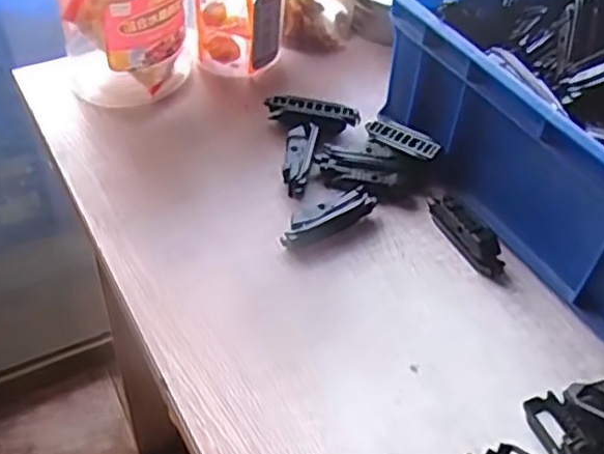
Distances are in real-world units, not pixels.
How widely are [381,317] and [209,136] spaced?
0.245 metres

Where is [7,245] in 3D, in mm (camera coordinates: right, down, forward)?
(-639, 39, 1493)

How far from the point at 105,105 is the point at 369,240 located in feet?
0.885

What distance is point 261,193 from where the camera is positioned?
56.3 centimetres

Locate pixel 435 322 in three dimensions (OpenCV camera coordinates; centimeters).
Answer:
(9.1, 6.5, 47.5)

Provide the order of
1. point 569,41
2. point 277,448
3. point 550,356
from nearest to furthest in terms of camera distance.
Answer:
point 277,448 < point 550,356 < point 569,41

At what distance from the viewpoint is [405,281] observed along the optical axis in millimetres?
501

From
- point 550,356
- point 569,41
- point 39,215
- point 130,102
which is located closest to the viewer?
point 550,356

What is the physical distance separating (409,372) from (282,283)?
10.9 centimetres

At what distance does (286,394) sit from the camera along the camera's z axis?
1.417ft

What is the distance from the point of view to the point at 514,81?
471 mm

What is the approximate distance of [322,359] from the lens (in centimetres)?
45.3

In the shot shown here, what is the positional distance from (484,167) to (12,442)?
100.9 cm

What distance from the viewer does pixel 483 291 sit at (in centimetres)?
49.5

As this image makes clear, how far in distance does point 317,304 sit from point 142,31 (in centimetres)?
26.7

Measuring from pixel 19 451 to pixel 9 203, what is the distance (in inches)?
19.39

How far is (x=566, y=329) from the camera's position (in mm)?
474

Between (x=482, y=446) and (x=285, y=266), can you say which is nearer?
(x=482, y=446)

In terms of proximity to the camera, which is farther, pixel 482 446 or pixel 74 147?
pixel 74 147

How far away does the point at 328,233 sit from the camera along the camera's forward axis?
1.721 feet

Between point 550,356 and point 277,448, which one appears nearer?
point 277,448

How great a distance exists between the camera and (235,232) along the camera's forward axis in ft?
1.756

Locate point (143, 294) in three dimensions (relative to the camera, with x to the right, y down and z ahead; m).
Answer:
(-0.109, 0.046, 0.475)
